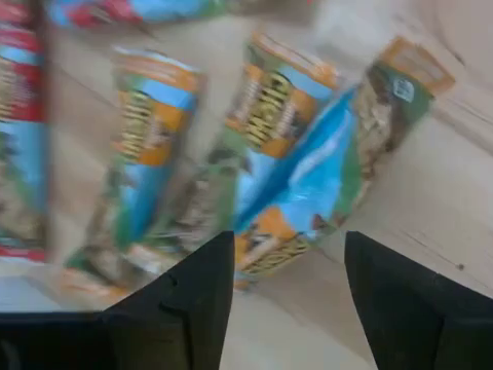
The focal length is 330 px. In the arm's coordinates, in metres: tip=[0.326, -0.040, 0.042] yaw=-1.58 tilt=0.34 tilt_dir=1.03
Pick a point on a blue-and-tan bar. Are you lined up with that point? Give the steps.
Blue-and-tan bar: at (315, 169)
Spot straight below the gripper: (308, 216)
Gap right in the image ≈ 0.002 m
Gap up in the image ≈ 0.019 m
Image right, in the arm's axes = (cos(yaw), sin(yaw)) = (cos(-1.58), sin(-1.58)) = (-0.009, -1.000)
Image up, in the arm's axes = (-sin(yaw), cos(yaw)) = (1.000, -0.009)
Move = gap right × image right + gap up × image up = 0.002 × (-0.009, -1.000) + 0.019 × (1.000, -0.009) = (0.019, -0.002) m
Target = tip + move = (0.326, -0.040) + (0.019, -0.002) = (0.345, -0.042) m
Length of the move = √(0.019² + (-0.002)²) = 0.019 m
Lined up (within 0.02 m)? 0.019 < 0.02, so yes
